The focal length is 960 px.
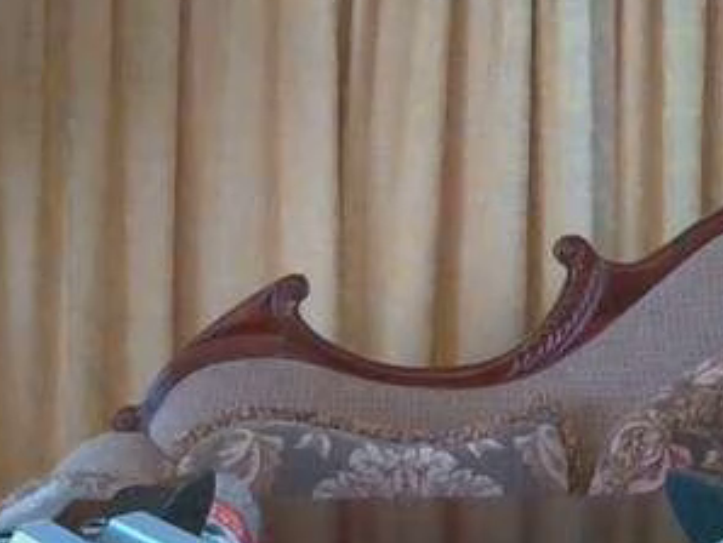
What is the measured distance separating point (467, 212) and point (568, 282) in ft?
1.832

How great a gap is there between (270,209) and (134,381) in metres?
0.546

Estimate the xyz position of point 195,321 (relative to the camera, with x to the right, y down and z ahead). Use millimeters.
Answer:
(-413, 124, 2408)

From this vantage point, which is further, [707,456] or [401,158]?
[401,158]

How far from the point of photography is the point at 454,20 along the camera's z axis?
2381 millimetres

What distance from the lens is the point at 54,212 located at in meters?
2.382

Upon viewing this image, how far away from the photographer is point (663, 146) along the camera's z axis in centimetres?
242.7

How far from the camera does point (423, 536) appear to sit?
2.018 feet

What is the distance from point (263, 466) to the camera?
5.186 ft

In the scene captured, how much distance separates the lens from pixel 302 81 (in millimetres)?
2366

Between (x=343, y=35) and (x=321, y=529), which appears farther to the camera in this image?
(x=343, y=35)

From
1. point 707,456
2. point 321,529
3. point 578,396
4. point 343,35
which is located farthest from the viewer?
point 343,35

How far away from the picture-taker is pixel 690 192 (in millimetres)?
2424

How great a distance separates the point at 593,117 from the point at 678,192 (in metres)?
0.307

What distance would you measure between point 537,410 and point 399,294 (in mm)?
749

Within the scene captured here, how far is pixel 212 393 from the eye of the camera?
1.809 metres

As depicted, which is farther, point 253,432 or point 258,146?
point 258,146

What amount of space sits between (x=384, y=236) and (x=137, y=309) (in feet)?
2.114

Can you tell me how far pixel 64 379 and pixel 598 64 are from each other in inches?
61.00

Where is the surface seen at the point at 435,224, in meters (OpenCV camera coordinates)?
(0.187, -0.119, 2.395)

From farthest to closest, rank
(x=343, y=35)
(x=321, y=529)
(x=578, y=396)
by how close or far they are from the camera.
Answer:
(x=343, y=35) → (x=578, y=396) → (x=321, y=529)

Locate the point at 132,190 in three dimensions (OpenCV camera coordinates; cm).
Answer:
(-56.5, -20.2, 238.5)

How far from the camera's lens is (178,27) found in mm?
2367
